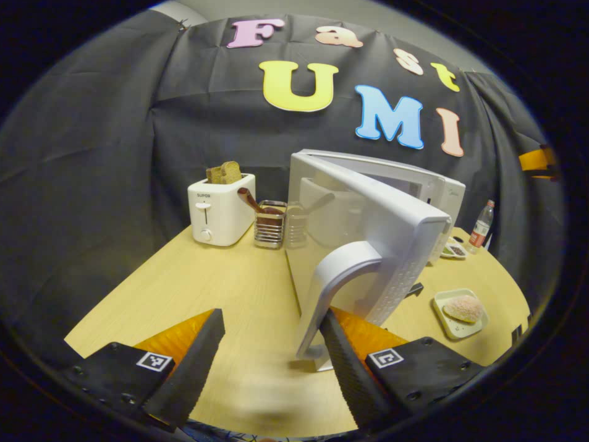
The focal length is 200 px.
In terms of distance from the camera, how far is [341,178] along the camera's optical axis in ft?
0.54

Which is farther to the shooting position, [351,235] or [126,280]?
[126,280]

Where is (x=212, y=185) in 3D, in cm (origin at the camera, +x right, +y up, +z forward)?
(-19.8, 10.0, 44.8)

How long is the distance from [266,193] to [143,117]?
0.69m

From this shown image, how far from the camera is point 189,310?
0.27 metres

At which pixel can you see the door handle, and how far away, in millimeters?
(334, 289), 109 millimeters

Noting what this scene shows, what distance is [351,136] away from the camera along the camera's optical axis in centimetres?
77.0

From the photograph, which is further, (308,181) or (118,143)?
(118,143)

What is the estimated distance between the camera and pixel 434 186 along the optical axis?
0.40 metres

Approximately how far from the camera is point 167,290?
1.004ft

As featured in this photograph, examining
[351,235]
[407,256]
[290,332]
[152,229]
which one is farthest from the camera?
[152,229]

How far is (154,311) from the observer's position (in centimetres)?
24.5

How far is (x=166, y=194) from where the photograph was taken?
76.1cm

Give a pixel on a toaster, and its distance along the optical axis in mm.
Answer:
[220, 208], 437 mm

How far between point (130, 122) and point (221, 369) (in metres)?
0.94

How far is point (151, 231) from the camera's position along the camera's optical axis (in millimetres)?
746

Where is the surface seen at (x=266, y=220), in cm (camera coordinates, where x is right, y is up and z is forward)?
(-7.0, 0.2, 49.5)

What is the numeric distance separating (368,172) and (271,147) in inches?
19.00

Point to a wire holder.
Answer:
(269, 224)

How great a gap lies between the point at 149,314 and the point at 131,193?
644 millimetres
